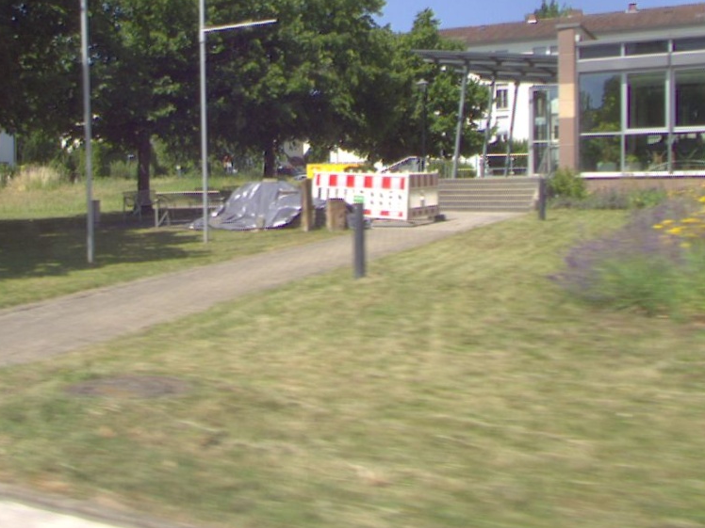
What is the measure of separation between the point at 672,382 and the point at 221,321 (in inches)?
150

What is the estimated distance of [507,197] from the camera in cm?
2589

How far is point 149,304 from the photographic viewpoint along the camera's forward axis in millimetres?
9598

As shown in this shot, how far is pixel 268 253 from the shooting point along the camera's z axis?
15.1m

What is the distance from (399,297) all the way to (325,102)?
93.7 feet

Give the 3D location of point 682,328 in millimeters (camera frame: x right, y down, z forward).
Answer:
(2256, 425, 7155)

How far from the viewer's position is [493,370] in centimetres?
618

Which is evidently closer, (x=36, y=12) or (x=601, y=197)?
(x=36, y=12)

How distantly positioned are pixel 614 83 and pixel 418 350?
21471mm

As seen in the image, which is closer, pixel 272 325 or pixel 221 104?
pixel 272 325

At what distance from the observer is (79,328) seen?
27.1 feet

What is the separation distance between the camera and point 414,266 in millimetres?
12041

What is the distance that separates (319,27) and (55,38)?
13992mm

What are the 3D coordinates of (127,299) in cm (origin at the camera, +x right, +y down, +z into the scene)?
(-246, 39, 995)

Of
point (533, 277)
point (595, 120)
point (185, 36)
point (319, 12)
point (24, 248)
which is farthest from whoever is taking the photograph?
point (319, 12)

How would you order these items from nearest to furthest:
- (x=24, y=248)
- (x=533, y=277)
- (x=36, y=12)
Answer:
(x=533, y=277) < (x=24, y=248) < (x=36, y=12)

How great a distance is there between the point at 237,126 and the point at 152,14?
5.33m

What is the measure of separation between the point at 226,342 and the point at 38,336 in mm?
1750

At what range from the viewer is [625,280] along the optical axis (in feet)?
24.9

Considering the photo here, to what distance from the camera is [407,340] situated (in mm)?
7199

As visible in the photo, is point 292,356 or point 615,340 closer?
point 292,356

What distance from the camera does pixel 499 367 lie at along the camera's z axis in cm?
618

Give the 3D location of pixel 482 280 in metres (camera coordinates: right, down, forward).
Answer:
(1.33, 0.16, 10.48)
